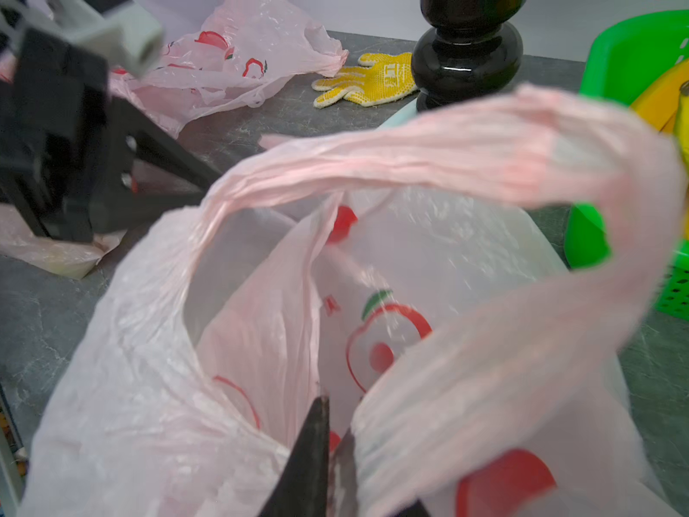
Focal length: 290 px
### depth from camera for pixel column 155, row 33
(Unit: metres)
around 0.168 metres

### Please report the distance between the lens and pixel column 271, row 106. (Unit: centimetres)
around 46.8 centimetres

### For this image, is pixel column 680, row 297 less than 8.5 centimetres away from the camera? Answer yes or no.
no

